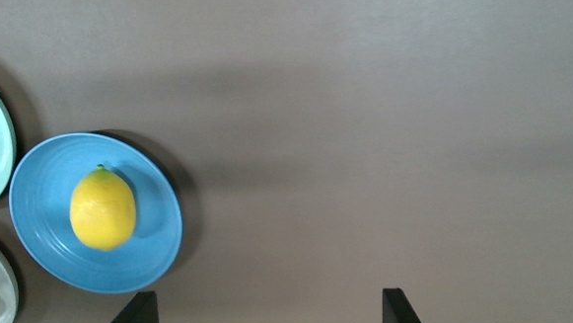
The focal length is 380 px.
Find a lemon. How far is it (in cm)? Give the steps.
Pixel: (102, 201)
Edges: (77, 185), (129, 238)
Apparent size = sqrt((129 - 77)**2 + (238 - 185)**2) = 74 px
Real size ~ 7.7 cm
Distance from the camera = focal length * real size / apparent size = 380 * 7.7 / 74 = 39.5 cm
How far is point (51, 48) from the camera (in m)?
0.402
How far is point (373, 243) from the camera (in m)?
0.449
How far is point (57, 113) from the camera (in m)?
0.422
